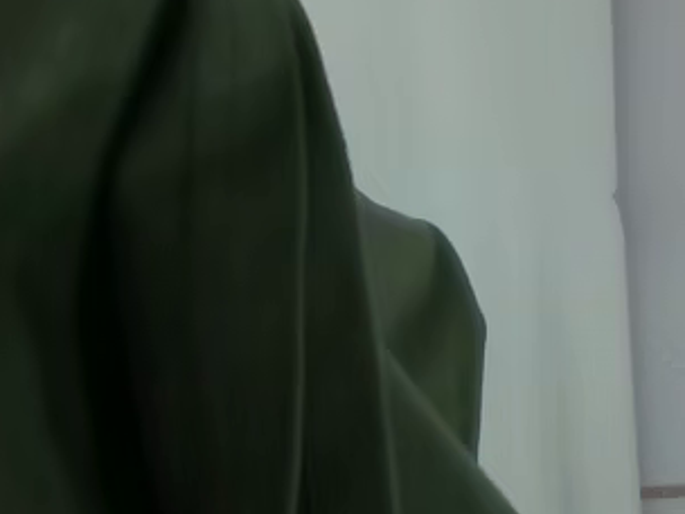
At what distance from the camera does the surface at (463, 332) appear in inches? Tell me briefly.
16.4 inches from the camera.

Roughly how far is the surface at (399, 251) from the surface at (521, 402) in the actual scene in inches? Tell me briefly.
roughly 7.4 inches

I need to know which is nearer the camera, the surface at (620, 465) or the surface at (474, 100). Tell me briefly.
The surface at (474, 100), it seems.

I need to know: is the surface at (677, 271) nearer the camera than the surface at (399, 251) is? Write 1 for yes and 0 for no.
0

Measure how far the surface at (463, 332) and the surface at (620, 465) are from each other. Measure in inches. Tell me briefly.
13.2 inches or so.

